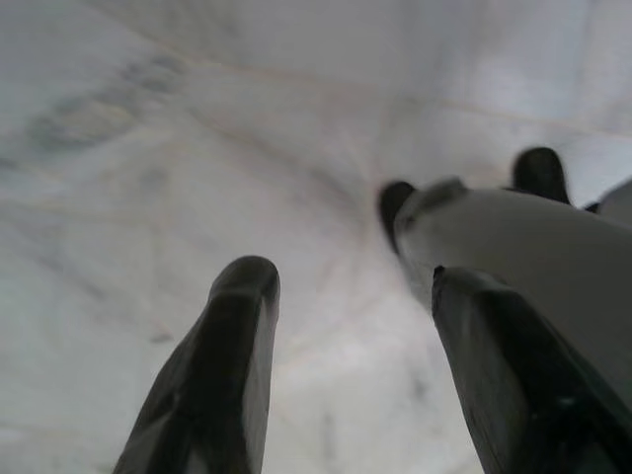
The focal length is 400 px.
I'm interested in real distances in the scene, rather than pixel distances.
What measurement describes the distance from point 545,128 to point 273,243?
434 mm

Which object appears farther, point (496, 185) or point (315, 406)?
point (315, 406)

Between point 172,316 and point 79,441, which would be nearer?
point 172,316

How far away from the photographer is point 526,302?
7.6 centimetres

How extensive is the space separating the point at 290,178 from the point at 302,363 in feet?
0.98

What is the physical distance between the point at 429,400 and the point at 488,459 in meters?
0.65

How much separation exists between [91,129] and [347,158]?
0.39 m

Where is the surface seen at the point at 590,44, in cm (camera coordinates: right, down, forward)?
(37.5, -26.7, 56.7)

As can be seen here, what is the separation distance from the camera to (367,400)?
2.188ft

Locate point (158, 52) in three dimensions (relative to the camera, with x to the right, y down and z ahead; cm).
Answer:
(-23.8, -26.8, 59.1)

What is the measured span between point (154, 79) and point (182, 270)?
289 mm

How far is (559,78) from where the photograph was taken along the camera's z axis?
576mm

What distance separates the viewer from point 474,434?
8.1 centimetres

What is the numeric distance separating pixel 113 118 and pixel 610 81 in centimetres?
72.6

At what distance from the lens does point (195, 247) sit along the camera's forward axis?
630 millimetres

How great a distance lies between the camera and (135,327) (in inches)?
26.01

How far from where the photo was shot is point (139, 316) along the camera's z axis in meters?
0.66

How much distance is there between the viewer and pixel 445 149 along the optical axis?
59.7 centimetres

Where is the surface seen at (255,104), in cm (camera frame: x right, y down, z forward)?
(-9.7, -19.3, 59.4)

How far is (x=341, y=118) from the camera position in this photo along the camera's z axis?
595 millimetres
